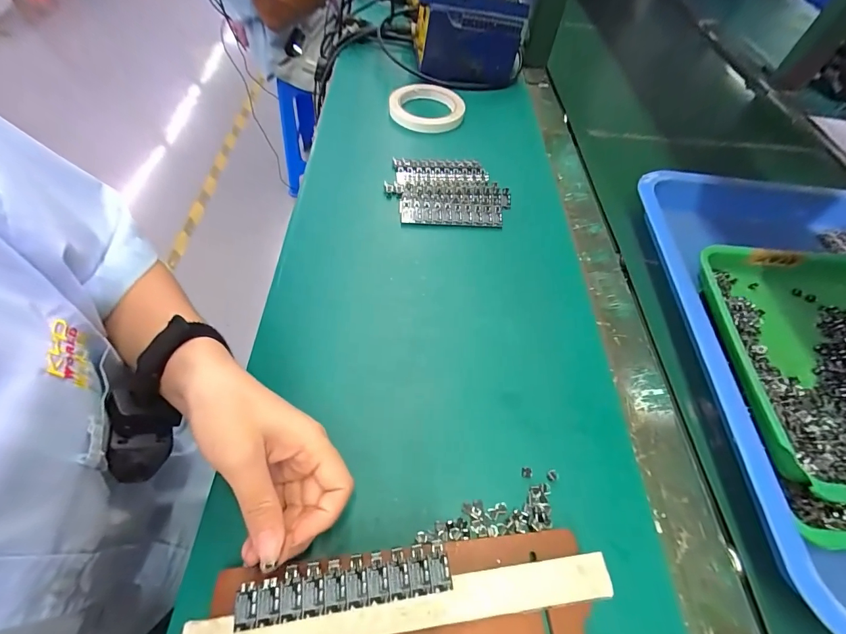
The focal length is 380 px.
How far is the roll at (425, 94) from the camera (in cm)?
52.3
